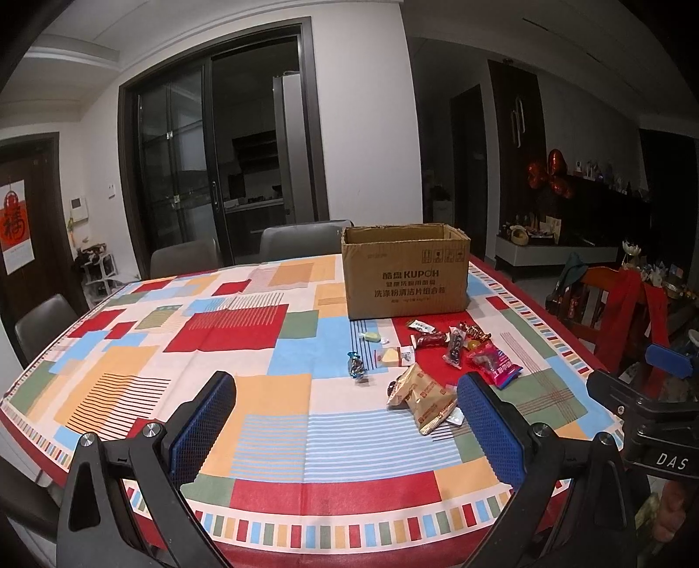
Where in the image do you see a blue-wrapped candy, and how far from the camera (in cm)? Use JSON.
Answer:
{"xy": [356, 367], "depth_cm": 36.9}

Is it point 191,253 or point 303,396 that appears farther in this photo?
point 191,253

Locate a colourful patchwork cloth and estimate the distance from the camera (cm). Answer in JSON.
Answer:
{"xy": [218, 331], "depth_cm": 51.6}

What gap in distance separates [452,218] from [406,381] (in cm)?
375.7

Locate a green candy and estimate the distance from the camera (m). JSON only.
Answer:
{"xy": [371, 336], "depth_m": 0.449}

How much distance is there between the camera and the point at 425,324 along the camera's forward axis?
1.510ft

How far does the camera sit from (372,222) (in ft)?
5.362

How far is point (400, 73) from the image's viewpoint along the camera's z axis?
1.204m

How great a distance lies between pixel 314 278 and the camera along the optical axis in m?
0.742

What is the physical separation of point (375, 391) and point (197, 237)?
6.189 ft

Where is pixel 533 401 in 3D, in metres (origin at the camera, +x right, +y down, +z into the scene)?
(0.250, 0.139, 0.276)

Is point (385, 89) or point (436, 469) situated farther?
point (385, 89)

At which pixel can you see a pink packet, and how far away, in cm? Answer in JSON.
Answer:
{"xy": [498, 363], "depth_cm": 32.7}

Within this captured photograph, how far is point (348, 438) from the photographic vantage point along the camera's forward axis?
278mm

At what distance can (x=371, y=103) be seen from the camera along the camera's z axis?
1302 millimetres

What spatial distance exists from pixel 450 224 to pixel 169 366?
386.3 cm

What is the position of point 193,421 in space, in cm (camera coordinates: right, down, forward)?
(-5.1, 4.2, 7.3)

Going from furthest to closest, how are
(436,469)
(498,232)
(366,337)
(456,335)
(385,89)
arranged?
(498,232), (385,89), (366,337), (456,335), (436,469)

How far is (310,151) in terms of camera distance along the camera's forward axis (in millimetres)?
1439

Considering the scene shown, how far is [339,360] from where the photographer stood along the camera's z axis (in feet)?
1.350

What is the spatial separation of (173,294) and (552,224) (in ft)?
10.150

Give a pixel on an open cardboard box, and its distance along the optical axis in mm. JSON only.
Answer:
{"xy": [405, 271], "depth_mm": 465}
